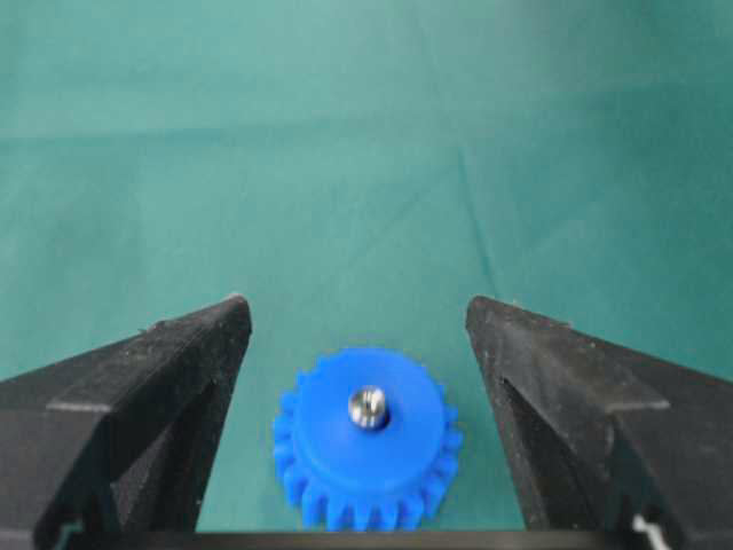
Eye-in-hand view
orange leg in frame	No
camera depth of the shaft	24 centimeters
